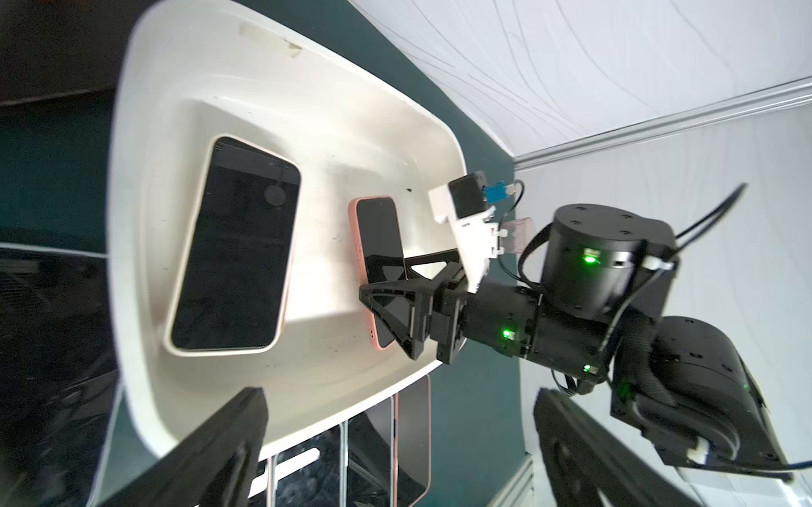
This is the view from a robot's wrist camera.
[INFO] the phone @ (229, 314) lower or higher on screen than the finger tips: higher
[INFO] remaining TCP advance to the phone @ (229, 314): 4 inches
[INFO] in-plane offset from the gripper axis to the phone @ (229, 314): 5 inches to the left, 2 inches down
